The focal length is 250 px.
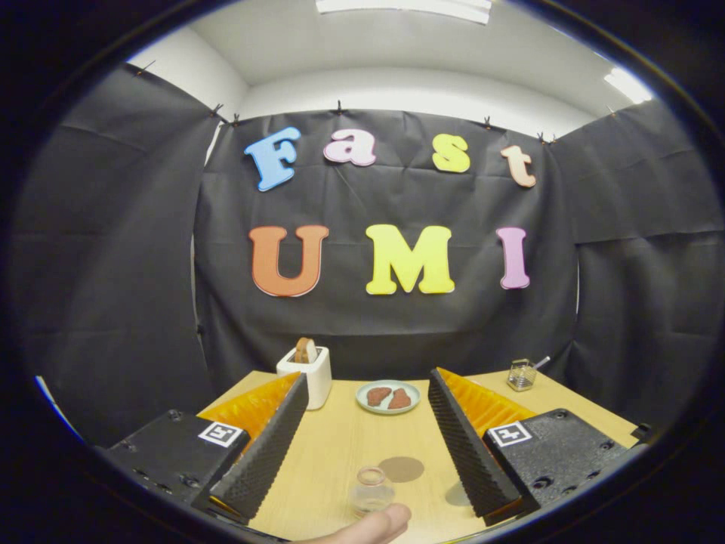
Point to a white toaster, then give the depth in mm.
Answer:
(313, 371), 580 mm

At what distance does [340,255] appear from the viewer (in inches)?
34.93

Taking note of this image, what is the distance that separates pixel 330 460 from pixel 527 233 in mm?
1145

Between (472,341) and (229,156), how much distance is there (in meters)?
1.40

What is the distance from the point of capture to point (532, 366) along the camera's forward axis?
654mm

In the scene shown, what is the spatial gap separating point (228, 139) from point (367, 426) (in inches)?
56.20

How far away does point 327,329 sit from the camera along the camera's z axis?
2.795 feet

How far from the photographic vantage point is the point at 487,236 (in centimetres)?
90.6

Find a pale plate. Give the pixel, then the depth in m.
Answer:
(388, 407), 0.575 m

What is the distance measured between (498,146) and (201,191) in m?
1.41

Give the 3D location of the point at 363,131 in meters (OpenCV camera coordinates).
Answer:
(0.001, -0.712, 0.931)

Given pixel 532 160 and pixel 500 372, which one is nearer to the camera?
pixel 500 372

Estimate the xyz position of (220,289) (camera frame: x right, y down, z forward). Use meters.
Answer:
(-0.552, 0.074, 0.851)

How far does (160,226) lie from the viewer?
669 millimetres

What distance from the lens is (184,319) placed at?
29.51 inches

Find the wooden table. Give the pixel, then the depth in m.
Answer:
(331, 446), 0.415 m

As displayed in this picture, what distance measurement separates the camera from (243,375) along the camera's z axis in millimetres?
852

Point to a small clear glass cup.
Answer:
[372, 489]

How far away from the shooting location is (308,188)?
91.1 centimetres

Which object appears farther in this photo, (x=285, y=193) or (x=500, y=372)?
(x=285, y=193)

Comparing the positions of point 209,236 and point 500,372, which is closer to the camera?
point 500,372

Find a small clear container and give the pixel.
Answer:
[520,374]

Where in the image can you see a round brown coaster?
[402,468]
